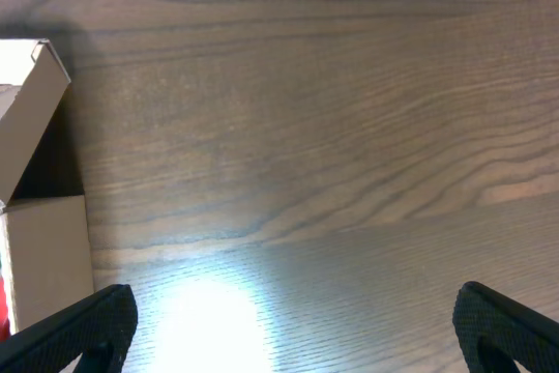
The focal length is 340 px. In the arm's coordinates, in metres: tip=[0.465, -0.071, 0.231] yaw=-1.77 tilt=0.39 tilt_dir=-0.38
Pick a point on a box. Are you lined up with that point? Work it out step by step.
Box: at (11, 131)
Spot straight below the gripper: (276, 208)
Error right in the picture ≈ -0.192 m
Error up in the picture ≈ 0.066 m
Picture right, in the arm's axes = (cos(yaw), sin(yaw)) = (cos(-1.77), sin(-1.77)) = (-0.198, -0.980)
Picture up, in the arm's axes = (-sin(yaw), cos(yaw)) = (0.980, -0.198)
Move = error right * picture right + error up * picture up = -0.192 * (-0.198, -0.980) + 0.066 * (0.980, -0.198) = (0.103, 0.175) m
Target = tip + move = (0.465, -0.071) + (0.103, 0.175) = (0.568, 0.104) m
Distance to move = sqrt(0.103^2 + 0.175^2) = 0.203 m
Lined up (within 0.02 m)? 0.203 >= 0.02, so no
